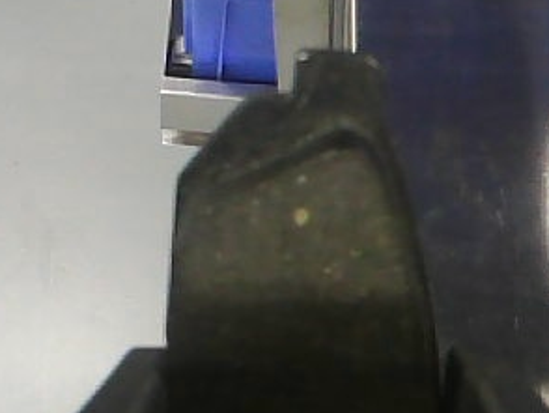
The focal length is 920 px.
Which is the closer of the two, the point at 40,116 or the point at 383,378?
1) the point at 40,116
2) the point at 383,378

2

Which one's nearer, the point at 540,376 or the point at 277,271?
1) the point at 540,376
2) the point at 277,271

2

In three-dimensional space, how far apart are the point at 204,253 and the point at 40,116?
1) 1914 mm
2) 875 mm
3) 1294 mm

3

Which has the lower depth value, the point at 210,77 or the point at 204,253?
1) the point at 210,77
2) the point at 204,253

2

